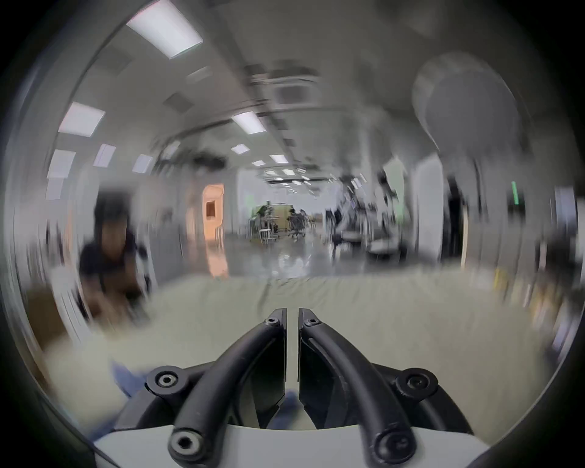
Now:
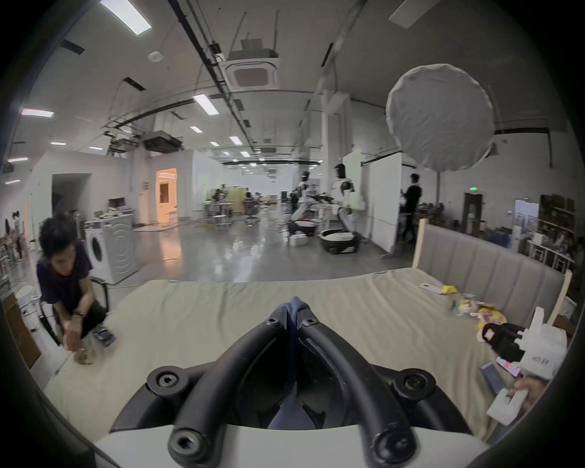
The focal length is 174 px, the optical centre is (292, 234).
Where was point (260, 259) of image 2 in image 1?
[306, 269]
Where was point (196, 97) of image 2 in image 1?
[237, 116]
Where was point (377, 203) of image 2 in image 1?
[422, 213]
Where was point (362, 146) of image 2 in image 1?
[403, 156]
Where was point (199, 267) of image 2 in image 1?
[242, 277]
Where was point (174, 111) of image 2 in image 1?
[218, 130]
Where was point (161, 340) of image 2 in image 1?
[187, 322]
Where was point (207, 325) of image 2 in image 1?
[235, 314]
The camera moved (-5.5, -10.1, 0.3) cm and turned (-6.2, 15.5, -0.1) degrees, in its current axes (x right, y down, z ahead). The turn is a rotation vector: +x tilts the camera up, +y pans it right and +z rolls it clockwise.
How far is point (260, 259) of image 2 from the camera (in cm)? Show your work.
Match in image 1: (306, 269)
Lens distortion: small
With the camera's turn undone = (306, 269) rotated by (6.2, -15.5, 0.1) degrees = (259, 250)
Disparity in y = 250 - 259 = -9 px, too small to triangulate
Depth by eye ≈ 271.5 cm
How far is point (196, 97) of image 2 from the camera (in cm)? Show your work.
Match in image 1: (237, 116)
Lens distortion: too large to triangulate
Depth by eye ≈ 274.3 cm
